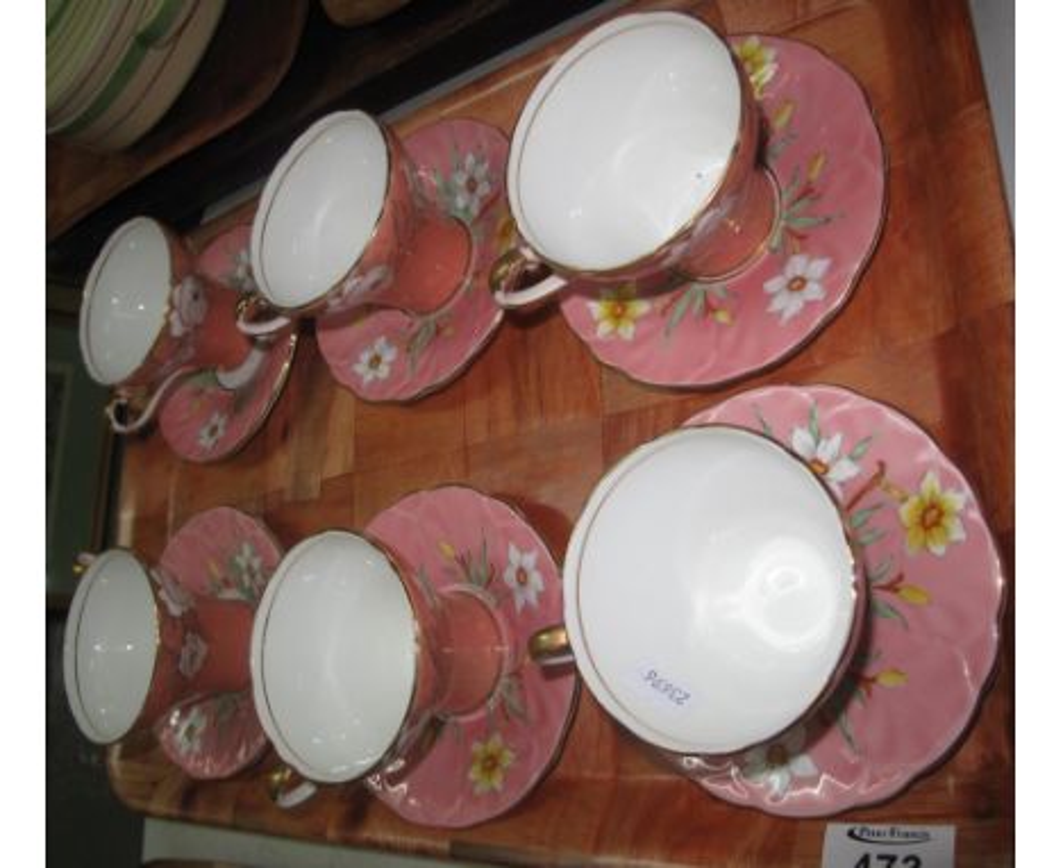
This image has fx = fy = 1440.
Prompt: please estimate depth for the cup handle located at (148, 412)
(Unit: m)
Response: around 0.670 m

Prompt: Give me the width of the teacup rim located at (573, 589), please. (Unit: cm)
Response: around 9.6 cm

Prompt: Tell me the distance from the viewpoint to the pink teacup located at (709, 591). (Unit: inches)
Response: around 18.8 in

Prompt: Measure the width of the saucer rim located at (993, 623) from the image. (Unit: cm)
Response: around 11.5 cm

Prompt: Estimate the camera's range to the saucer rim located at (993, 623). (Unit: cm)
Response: around 42.3 cm

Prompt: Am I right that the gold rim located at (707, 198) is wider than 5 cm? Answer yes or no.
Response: yes

